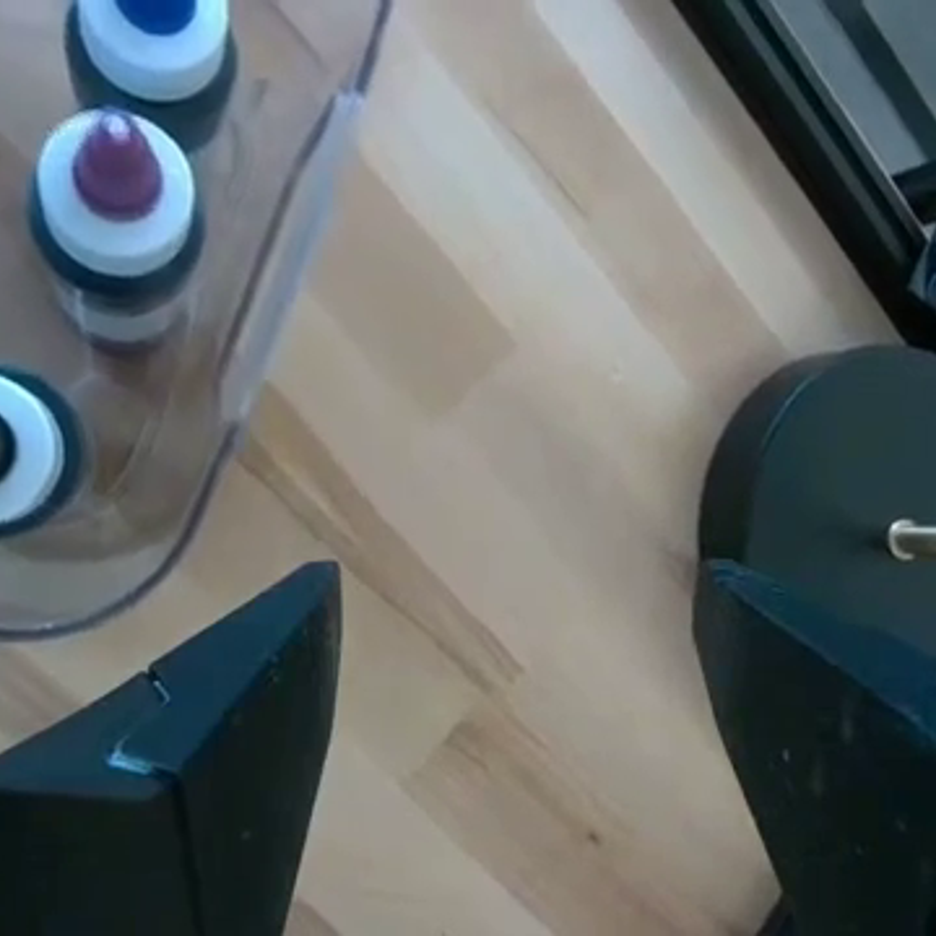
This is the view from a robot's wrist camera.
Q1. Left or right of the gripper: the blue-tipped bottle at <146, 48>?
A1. left

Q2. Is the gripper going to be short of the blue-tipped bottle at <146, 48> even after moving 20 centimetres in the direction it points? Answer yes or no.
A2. no

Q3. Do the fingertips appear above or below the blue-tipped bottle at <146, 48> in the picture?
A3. below

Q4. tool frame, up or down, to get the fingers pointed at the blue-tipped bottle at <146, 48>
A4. up

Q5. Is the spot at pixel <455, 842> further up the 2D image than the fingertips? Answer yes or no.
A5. no

